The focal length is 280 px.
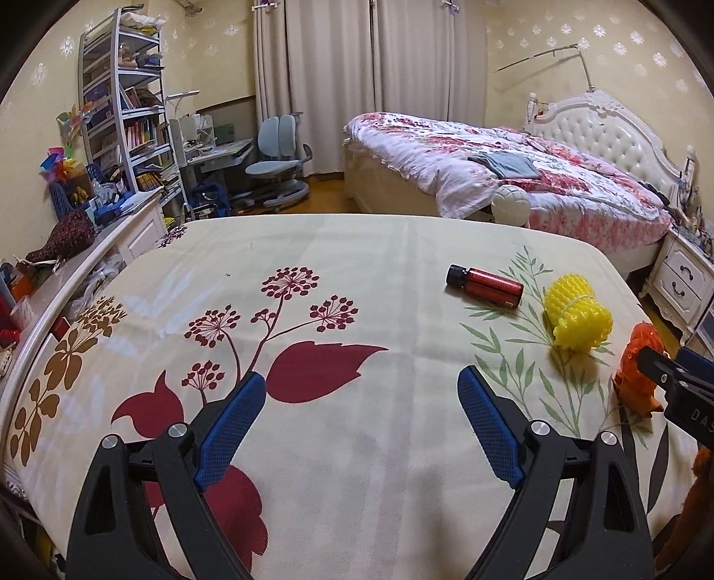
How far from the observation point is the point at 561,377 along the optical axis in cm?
16.0

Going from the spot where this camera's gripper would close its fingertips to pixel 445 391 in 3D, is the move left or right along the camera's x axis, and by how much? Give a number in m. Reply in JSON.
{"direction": "right", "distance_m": 0.056}

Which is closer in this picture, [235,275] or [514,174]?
[235,275]

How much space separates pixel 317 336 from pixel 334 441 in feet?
0.279

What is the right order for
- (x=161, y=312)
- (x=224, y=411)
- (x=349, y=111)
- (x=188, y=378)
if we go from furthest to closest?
(x=349, y=111) → (x=161, y=312) → (x=188, y=378) → (x=224, y=411)

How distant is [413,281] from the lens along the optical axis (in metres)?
0.255

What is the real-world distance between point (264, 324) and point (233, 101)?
9.312 feet

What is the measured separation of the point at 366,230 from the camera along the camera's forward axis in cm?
34.3

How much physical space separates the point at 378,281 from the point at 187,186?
1974mm

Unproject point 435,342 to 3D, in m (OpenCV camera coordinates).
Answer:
(0.057, 0.031, 0.197)

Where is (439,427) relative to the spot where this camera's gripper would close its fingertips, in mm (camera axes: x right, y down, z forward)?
(48, 41, 15)

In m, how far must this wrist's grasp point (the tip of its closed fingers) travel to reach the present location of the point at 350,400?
0.044

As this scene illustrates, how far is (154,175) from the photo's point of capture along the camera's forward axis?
110.3cm

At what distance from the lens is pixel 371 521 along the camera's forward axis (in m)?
0.106

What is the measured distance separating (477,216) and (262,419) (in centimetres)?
60.5

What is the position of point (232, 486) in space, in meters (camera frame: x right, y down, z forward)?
(-0.072, 0.107, 0.117)

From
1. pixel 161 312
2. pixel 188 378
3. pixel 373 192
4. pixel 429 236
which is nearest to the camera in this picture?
pixel 188 378

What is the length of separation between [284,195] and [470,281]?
7.326 ft

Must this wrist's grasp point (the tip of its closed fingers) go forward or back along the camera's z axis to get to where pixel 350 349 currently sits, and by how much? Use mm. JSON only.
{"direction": "forward", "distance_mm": 65}

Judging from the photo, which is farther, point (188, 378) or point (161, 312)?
point (161, 312)

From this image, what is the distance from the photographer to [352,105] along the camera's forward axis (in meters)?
2.183

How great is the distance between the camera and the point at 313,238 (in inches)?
13.08

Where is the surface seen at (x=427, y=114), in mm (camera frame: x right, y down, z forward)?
(731, -1976, 2363)

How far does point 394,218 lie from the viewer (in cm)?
36.7

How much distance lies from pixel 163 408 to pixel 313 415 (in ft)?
0.385

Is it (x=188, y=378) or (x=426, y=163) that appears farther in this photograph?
(x=426, y=163)

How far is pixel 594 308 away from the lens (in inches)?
5.79
